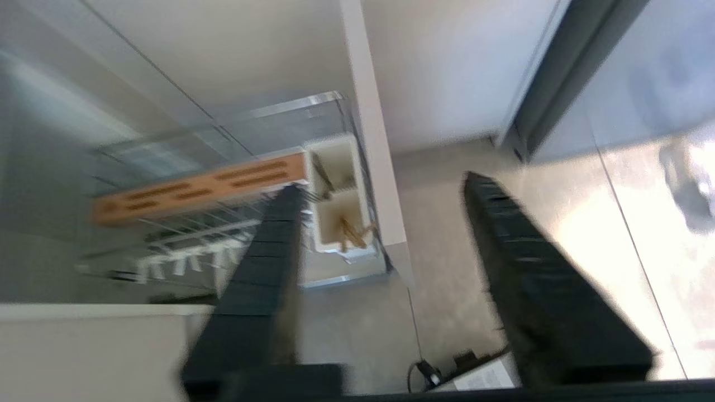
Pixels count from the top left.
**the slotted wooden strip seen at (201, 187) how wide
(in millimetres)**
51 millimetres.

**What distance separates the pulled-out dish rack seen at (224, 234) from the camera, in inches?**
24.2 inches.

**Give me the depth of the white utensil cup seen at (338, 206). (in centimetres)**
49.5 centimetres.

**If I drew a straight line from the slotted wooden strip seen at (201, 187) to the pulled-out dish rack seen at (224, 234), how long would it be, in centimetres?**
10.4 centimetres.

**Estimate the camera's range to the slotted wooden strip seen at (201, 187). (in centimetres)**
54.4 centimetres.

